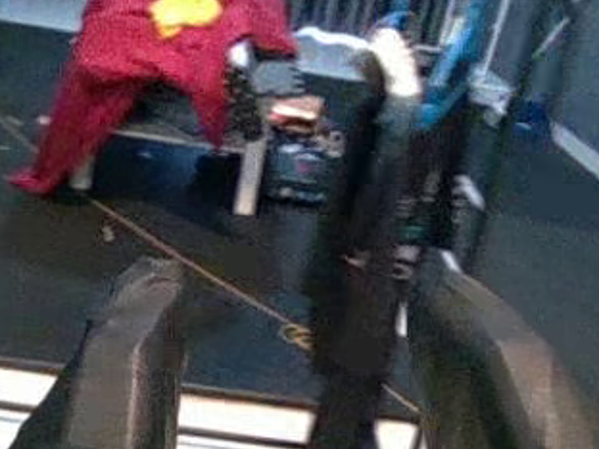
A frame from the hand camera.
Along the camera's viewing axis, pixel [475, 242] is 91.4cm out.
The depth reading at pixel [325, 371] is 75.0cm.
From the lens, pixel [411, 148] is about 69.0cm away.
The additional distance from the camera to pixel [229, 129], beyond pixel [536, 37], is 91.7cm.
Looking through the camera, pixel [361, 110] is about 72.6cm away.
